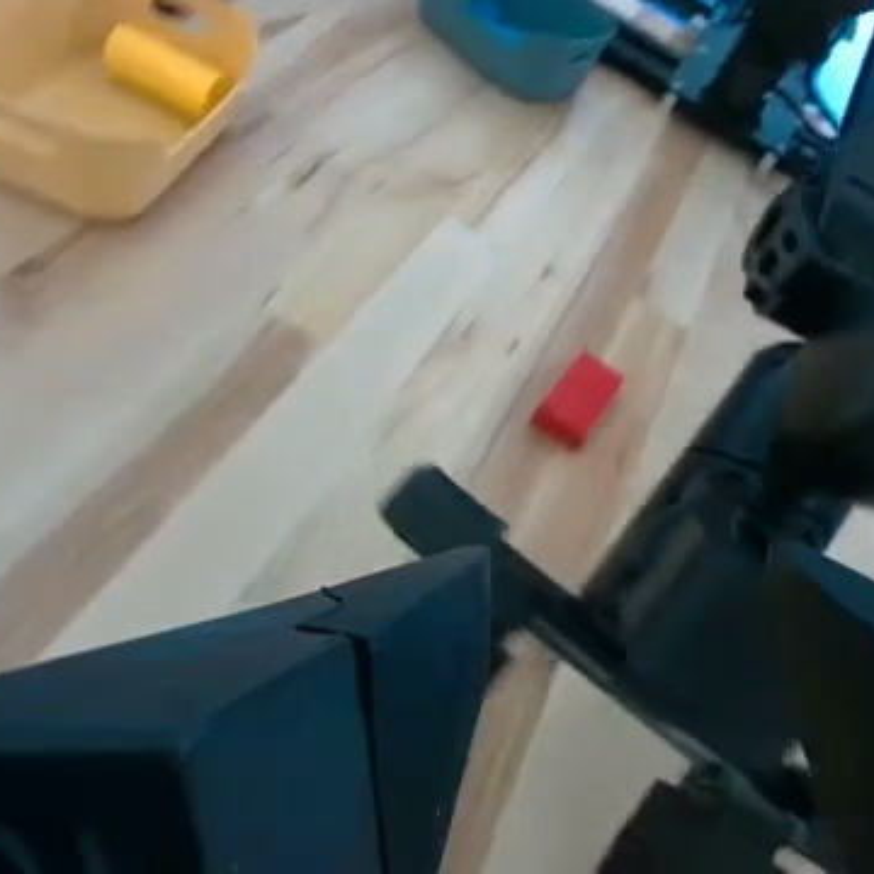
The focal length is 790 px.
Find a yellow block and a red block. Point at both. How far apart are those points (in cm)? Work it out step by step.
Yellow block: at (151, 64), depth ≈ 43.3 cm
Red block: at (574, 409), depth ≈ 42.8 cm
Gap across the image ≈ 30.3 cm
Depth gap = 43.3 - 42.8 = 0.5 cm
Distance = sqrt(gap across the image^2 + depth gap^2) = sqrt(30.3^2 + 0.5^2) = 30.3 cm
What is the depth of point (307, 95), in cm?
52.2
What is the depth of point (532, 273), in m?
0.505
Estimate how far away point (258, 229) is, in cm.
43.1
